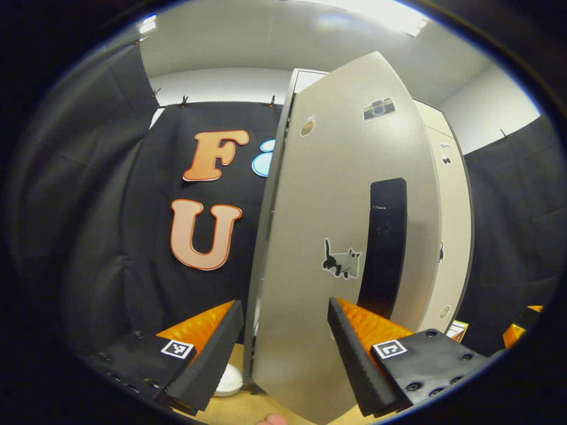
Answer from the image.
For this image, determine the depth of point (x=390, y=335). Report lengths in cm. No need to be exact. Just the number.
7

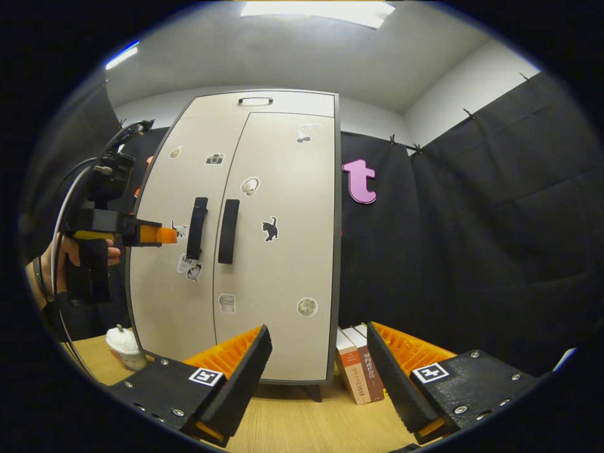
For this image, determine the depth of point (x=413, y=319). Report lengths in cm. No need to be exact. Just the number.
76

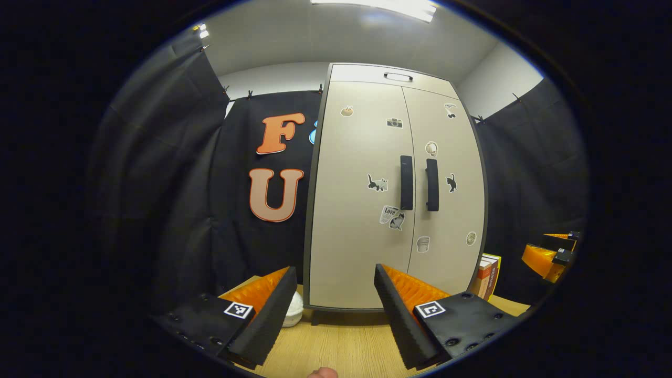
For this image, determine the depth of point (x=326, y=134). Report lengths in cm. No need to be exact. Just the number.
43

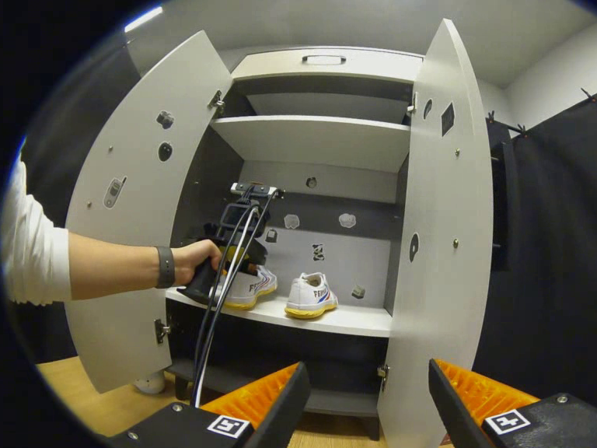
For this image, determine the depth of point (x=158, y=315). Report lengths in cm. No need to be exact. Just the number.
43

